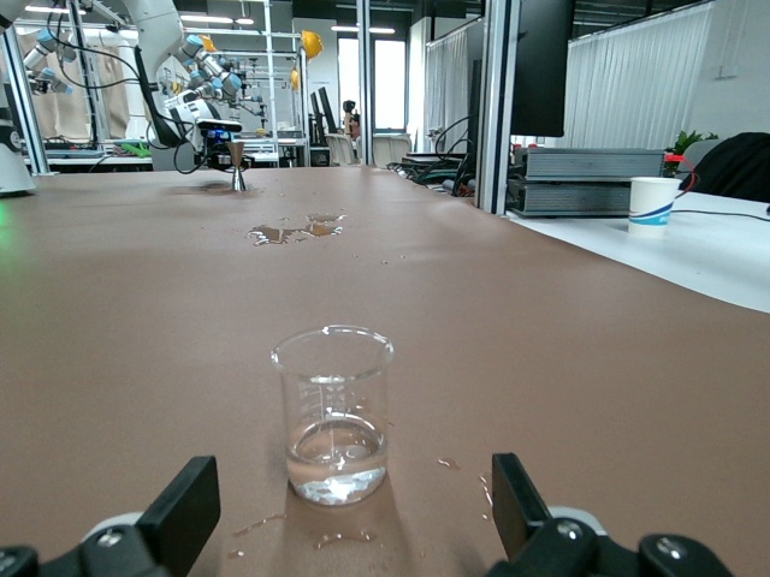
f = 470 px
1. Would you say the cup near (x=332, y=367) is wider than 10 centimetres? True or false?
false
